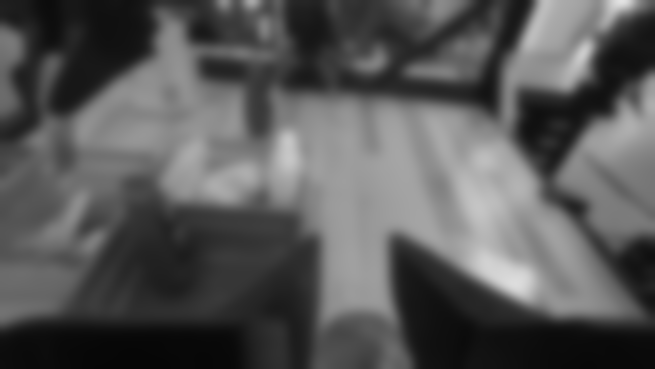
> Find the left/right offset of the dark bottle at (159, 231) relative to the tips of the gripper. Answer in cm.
13.1 cm to the left.
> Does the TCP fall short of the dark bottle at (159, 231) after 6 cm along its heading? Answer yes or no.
Yes.
